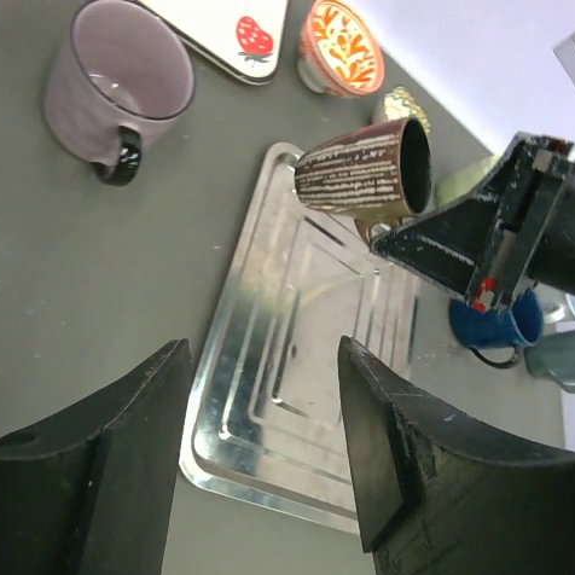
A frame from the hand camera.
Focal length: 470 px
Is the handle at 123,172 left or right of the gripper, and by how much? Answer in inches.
About 4 inches to the left.
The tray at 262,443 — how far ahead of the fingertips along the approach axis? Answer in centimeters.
That'd be 8 centimeters.
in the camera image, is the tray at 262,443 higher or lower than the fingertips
In the camera image, the tray at 262,443 appears lower than the fingertips.
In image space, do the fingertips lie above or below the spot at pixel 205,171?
The fingertips appear below the spot at pixel 205,171 in the image.
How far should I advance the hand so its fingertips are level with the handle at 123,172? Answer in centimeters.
Close to 18 centimeters.
